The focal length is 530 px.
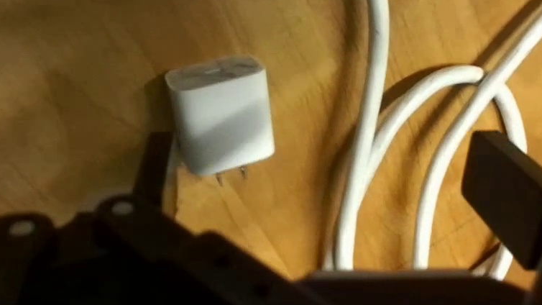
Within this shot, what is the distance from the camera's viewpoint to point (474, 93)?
0.287m

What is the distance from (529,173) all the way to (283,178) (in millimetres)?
160

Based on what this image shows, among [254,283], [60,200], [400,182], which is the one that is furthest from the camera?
[400,182]

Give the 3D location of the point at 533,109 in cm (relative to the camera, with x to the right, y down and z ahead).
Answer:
(16.0, -2.7, 33.2)

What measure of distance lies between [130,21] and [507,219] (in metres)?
0.160

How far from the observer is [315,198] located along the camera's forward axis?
0.298 meters

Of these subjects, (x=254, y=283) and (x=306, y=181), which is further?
(x=306, y=181)

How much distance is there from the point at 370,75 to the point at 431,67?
53mm

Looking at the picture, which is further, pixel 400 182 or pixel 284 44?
pixel 400 182

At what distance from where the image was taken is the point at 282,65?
0.830 ft

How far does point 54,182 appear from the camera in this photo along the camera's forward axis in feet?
0.780

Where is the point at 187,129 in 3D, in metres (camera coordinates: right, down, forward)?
(-0.035, -0.010, 0.222)

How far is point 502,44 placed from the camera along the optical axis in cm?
29.8

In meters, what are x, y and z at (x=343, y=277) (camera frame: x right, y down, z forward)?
(0.013, 0.022, 0.098)

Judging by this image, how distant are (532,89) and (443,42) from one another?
0.079 meters

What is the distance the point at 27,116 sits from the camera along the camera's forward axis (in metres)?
0.220

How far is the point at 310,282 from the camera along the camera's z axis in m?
0.091

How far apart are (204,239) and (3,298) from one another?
0.034 metres

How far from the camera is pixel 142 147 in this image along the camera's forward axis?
0.246 m

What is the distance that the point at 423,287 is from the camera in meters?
0.095

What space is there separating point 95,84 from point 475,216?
26.0 cm

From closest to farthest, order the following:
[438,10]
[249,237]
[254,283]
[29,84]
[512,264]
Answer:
[254,283]
[29,84]
[438,10]
[249,237]
[512,264]

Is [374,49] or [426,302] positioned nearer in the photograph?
[426,302]
